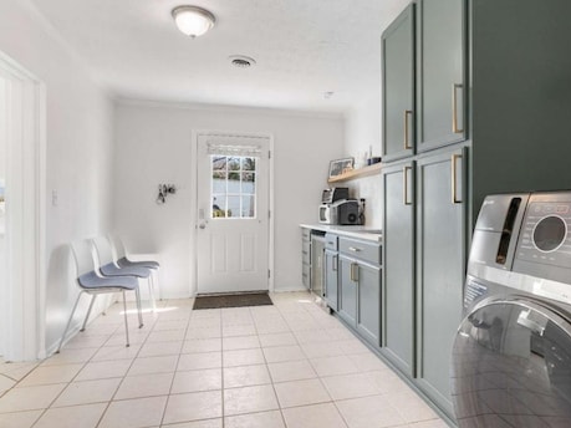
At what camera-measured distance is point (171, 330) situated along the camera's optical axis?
10.6 feet

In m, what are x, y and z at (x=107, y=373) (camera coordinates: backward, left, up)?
(-2.41, 1.11, -1.01)

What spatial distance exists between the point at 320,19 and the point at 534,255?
6.78 ft

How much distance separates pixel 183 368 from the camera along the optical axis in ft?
7.99

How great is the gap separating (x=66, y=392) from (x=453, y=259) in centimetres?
222

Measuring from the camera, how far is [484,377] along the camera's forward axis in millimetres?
991

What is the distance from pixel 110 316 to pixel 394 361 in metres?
2.82

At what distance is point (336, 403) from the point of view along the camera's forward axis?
1914 millimetres

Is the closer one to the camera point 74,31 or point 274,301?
point 74,31

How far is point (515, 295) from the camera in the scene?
95cm

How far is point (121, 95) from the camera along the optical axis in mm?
4165

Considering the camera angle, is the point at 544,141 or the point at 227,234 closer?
the point at 544,141

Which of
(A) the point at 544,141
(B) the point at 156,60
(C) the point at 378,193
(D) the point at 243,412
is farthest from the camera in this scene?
(C) the point at 378,193

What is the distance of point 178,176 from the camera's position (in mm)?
4444

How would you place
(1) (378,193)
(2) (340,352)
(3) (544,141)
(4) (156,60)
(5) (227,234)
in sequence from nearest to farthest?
(3) (544,141) → (2) (340,352) → (4) (156,60) → (1) (378,193) → (5) (227,234)

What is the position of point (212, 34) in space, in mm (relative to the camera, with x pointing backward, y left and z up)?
(-2676, 514, 1291)

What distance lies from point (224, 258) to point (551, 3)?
152 inches

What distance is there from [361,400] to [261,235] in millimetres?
2847

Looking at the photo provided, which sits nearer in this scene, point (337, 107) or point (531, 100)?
point (531, 100)

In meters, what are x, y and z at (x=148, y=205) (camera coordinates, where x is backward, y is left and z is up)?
(-4.39, 1.57, 0.09)

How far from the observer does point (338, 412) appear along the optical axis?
6.01ft

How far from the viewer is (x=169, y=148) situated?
4.43 m

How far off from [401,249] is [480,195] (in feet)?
2.26
